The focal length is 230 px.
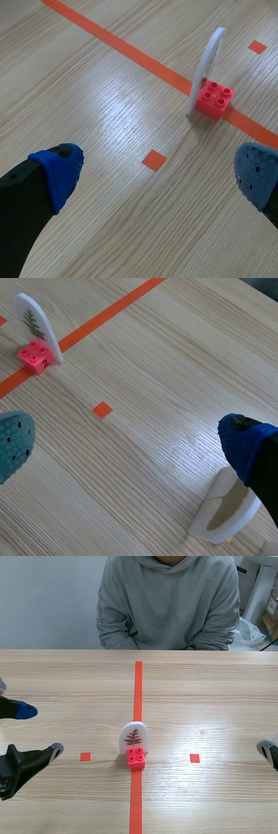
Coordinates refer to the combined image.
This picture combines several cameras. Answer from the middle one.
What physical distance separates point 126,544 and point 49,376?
234mm

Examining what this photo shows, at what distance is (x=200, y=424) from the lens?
30.9cm

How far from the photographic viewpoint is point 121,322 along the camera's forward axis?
368mm

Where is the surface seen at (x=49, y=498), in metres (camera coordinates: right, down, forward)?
(-0.100, 0.092, 0.257)

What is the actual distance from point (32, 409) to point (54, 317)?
161mm

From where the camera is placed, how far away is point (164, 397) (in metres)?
0.320

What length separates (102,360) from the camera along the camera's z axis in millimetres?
335

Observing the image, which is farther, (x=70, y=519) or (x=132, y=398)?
(x=132, y=398)

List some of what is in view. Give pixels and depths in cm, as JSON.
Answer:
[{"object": "fern card", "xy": [35, 324], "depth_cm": 27.3}]

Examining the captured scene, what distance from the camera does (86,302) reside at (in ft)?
1.242

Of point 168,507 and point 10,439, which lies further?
point 168,507

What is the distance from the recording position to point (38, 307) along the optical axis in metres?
0.248

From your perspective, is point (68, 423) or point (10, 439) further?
point (68, 423)

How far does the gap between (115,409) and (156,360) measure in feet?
0.337

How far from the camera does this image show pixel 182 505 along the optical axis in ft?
0.872

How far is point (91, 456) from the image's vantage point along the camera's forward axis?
0.916 feet

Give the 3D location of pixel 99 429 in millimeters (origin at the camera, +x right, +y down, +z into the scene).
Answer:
(-50, 16, 294)

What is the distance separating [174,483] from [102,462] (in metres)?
0.091
